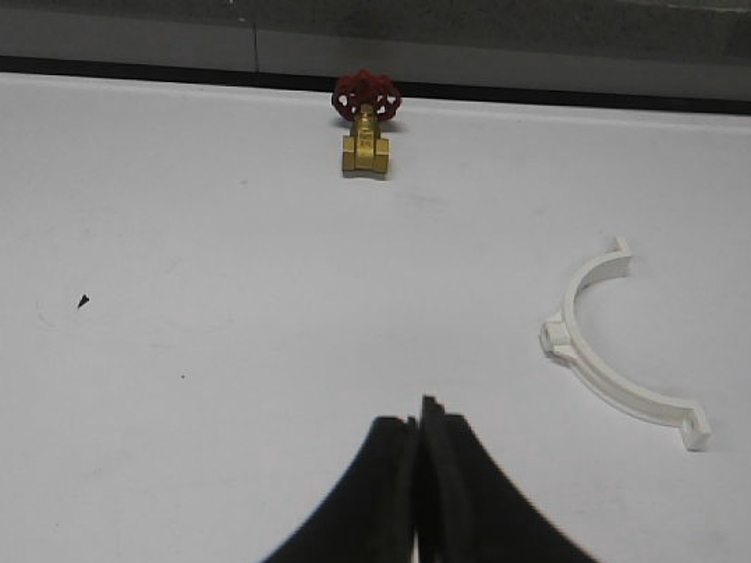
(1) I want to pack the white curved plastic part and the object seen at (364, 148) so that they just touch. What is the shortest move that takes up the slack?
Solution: 15.9 cm
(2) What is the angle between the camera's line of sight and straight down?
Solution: 42 degrees
